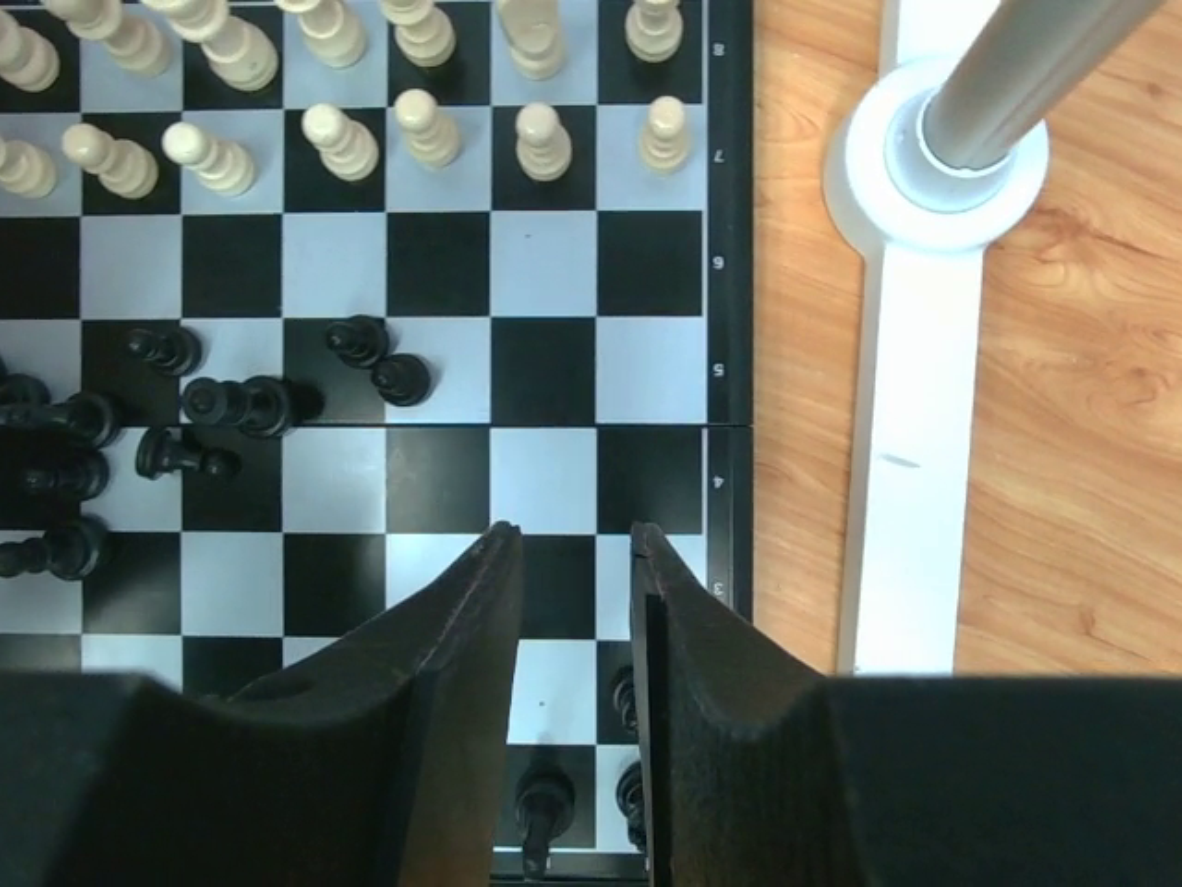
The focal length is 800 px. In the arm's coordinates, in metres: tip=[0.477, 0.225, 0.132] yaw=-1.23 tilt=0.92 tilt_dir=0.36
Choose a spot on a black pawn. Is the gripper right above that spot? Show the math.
Black pawn: at (170, 350)
Going straight down, the gripper lands at: (593, 520)
Gap right in the picture ≈ -0.123 m
Gap up in the picture ≈ 0.049 m
Picture right, in the arm's axes = (cos(yaw), sin(yaw)) = (cos(-1.23), sin(-1.23)) = (0.334, -0.942)
Picture up, in the arm's axes = (-sin(yaw), cos(yaw)) = (0.942, 0.334)
Move = gap right · picture right + gap up · picture up = -0.123 · (0.334, -0.942) + 0.049 · (0.942, 0.334) = (0.005, 0.132) m
Target = tip + move = (0.477, 0.225) + (0.005, 0.132) = (0.482, 0.357) m
Distance to move = √(0.005² + 0.132²) = 0.132 m
Lined up (within 0.02 m)? 0.132 ≥ 0.02, so no
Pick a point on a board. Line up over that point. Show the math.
Board: at (562, 291)
Going straight down, the gripper lands at: (593, 520)
Gap right in the picture ≈ -0.009 m
Gap up in the picture ≈ 0.068 m
Picture right, in the arm's axes = (cos(yaw), sin(yaw)) = (cos(-1.23), sin(-1.23)) = (0.334, -0.942)
Picture up, in the arm's axes = (-sin(yaw), cos(yaw)) = (0.942, 0.334)
Move = gap right · picture right + gap up · picture up = -0.009 · (0.334, -0.942) + 0.068 · (0.942, 0.334) = (0.061, 0.031) m
Target = tip + move = (0.477, 0.225) + (0.061, 0.031) = (0.538, 0.256) m
Distance to move = √(0.061² + 0.031²) = 0.068 m
Lined up before the move (within 0.02 m)? 0.068 ≥ 0.02, so no
